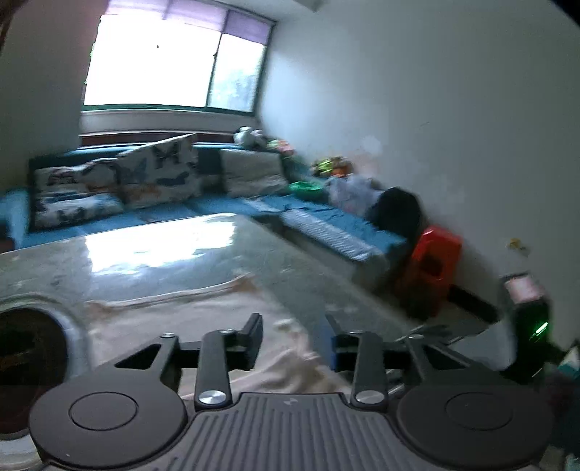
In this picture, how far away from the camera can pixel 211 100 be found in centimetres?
257.3

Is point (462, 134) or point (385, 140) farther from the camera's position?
point (385, 140)

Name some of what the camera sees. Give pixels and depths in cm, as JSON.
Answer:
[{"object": "red stool", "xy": [431, 268], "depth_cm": 168.0}]

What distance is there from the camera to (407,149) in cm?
189.5

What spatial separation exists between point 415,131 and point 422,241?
0.904m

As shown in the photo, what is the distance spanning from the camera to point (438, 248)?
160.4cm

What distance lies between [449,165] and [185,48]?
2.757 metres

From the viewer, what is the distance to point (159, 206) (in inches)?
63.08

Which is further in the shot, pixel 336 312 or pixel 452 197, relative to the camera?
pixel 452 197

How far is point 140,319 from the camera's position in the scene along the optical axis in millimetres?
317

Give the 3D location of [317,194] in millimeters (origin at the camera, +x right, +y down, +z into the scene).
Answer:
(203, -519, 2221)

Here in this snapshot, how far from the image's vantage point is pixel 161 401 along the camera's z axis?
55mm

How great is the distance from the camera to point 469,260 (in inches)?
68.00

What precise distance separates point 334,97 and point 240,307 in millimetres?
2470

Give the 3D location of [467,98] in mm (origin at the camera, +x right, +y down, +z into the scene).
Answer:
(1299, -1176, 1443)

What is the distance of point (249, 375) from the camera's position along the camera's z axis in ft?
0.926

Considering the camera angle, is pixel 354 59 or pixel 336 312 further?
pixel 354 59

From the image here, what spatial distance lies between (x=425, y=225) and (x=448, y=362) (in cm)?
211.2
